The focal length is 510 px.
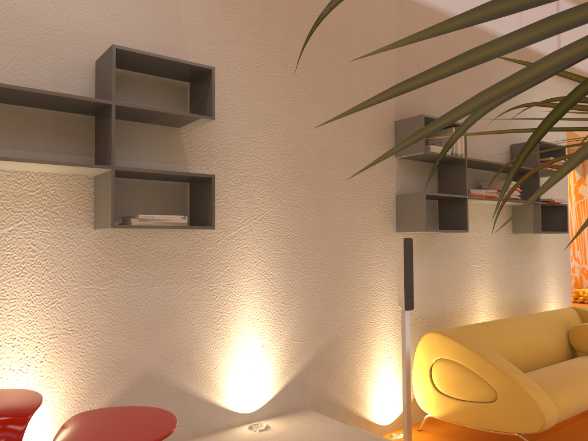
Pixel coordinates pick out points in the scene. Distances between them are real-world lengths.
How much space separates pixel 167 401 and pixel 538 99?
14.0 feet

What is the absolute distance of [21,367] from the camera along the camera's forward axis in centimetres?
215

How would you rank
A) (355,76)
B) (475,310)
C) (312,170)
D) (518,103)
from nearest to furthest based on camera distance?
(312,170) < (355,76) < (475,310) < (518,103)

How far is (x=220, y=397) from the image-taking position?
270 cm

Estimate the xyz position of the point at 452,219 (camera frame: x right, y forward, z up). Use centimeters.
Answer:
(117, 376, 1)

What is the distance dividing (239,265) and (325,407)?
1.08m

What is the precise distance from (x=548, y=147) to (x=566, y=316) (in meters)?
1.49

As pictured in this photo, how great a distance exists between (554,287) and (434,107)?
231 centimetres

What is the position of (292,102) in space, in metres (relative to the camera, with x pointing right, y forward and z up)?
(-0.01, 3.07, 0.71)

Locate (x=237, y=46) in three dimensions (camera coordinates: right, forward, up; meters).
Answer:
(-0.32, 2.85, 0.98)

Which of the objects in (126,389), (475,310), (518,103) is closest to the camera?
(126,389)

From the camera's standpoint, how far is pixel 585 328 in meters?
4.05

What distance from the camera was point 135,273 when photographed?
245 centimetres

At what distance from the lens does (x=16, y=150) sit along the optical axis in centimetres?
217

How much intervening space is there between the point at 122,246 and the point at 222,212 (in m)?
0.57

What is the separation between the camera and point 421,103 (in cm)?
380

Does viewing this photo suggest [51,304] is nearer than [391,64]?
Yes

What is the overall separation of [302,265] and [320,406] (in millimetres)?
873

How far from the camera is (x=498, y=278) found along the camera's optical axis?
432 cm

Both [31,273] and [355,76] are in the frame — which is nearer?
[31,273]

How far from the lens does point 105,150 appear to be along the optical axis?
87.7 inches

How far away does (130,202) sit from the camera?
8.04 feet

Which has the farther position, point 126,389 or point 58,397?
point 126,389
